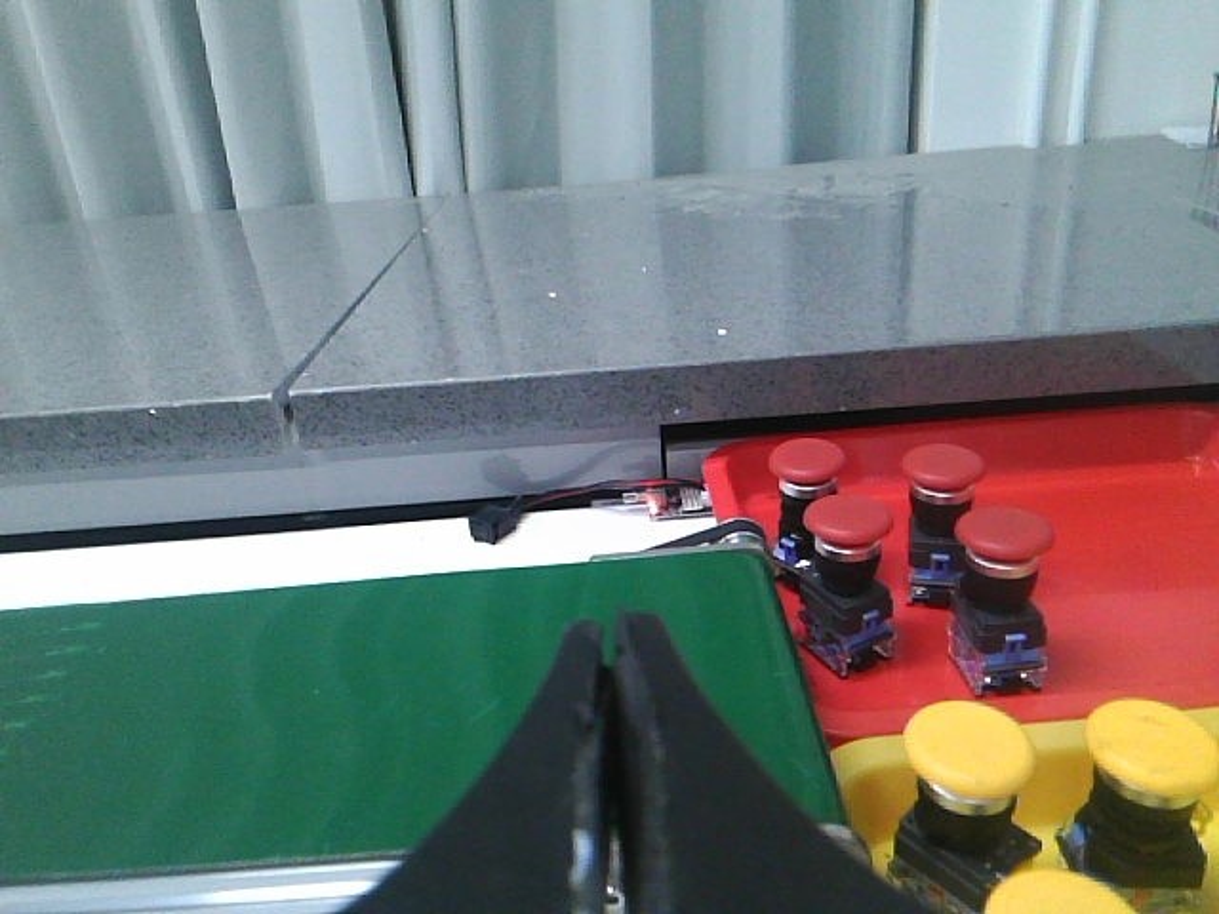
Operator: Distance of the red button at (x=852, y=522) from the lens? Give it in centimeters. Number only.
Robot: 40.7
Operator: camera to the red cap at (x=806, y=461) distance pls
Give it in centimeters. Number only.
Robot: 45.9
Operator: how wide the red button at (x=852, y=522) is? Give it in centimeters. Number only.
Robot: 3.7
